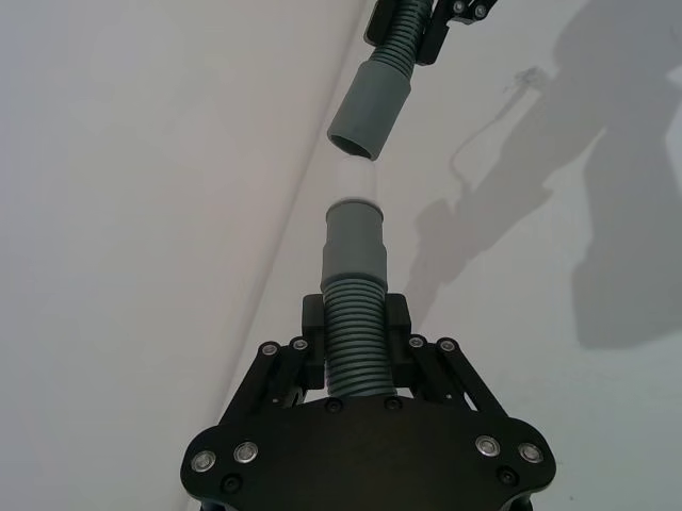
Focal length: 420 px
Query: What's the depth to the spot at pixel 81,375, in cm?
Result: 37.2 centimetres
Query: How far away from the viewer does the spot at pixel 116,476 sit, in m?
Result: 0.381 metres
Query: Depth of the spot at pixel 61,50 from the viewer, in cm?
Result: 39.1 centimetres
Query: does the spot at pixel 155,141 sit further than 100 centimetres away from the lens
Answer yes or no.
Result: no
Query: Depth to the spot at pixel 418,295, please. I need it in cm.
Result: 26.2 centimetres
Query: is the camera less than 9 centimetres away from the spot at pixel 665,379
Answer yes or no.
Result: no
